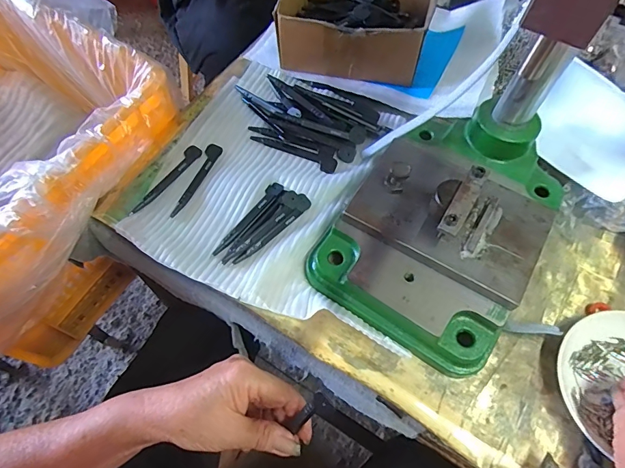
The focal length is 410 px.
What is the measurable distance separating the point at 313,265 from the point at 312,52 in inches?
9.60

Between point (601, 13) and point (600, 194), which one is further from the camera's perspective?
point (600, 194)

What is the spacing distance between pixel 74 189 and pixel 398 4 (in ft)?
1.384

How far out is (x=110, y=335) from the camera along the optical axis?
0.841 meters

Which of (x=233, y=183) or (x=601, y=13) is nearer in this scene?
(x=601, y=13)

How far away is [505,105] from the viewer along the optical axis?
0.378 metres

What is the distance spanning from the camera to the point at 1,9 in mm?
472

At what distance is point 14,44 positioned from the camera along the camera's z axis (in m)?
0.538

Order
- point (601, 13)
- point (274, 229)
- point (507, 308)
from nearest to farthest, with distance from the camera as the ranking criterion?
point (601, 13) < point (507, 308) < point (274, 229)

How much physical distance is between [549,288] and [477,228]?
0.101 meters

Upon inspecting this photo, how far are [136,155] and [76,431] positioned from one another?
0.285m

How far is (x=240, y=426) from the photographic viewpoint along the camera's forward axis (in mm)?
289

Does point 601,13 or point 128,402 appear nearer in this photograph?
point 601,13

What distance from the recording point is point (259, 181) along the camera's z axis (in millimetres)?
417

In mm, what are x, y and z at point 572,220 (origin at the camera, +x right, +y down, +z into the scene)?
(241, -12, 409)

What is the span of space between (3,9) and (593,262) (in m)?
0.701

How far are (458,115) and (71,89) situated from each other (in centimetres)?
49.7

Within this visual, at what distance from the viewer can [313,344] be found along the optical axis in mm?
341

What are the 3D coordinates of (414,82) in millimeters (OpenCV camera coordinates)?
(113, -169, 475)

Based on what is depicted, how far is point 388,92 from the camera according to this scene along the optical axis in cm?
46.7

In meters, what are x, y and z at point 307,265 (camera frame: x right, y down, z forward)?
(-0.005, 0.028, 0.373)

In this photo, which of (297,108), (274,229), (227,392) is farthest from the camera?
(297,108)

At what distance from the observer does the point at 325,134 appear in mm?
440
